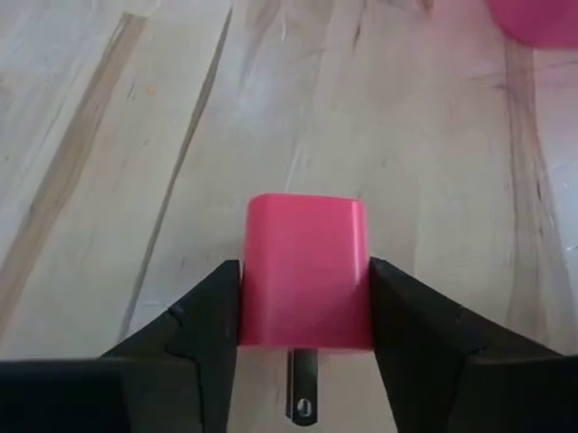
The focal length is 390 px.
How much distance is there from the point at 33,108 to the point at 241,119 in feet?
0.256

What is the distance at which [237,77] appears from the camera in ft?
0.510

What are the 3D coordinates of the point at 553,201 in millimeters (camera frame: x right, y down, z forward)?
(96, -5, 147)

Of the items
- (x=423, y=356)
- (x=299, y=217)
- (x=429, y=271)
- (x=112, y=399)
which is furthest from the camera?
(x=429, y=271)

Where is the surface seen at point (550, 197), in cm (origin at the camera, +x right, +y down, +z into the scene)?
(9.6, -0.7, 14.7)

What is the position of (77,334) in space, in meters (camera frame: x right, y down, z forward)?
(-0.064, 0.036, 0.115)

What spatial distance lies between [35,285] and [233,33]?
122 mm

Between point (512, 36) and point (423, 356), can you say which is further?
point (512, 36)

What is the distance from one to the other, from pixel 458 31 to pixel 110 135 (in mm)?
152

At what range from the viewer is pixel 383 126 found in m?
0.152

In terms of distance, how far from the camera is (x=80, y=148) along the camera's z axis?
138 millimetres

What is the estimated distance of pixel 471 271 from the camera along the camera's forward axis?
134 mm

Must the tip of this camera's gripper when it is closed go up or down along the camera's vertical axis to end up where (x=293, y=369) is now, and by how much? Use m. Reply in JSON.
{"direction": "down", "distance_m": 0.017}

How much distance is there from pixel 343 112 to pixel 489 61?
0.070 metres

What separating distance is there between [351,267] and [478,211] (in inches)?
2.83

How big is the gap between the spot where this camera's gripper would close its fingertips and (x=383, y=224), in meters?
0.042

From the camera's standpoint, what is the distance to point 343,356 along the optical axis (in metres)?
0.120

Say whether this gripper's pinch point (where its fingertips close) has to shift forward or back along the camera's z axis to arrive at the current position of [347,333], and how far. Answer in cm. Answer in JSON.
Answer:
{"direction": "back", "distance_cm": 2.0}

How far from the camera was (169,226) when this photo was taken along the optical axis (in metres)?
0.130

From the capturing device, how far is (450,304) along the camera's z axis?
0.080 metres

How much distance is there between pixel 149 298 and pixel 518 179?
0.137 meters

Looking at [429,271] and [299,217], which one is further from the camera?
[429,271]

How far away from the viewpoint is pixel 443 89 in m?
0.162

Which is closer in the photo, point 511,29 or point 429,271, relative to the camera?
point 429,271

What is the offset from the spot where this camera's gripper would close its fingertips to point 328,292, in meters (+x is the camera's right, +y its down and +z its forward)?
(0.003, -0.001, -0.017)

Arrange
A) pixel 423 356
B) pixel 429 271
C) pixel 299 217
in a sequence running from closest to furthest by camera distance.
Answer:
pixel 423 356
pixel 299 217
pixel 429 271

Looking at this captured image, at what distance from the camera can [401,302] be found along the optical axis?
0.083 m
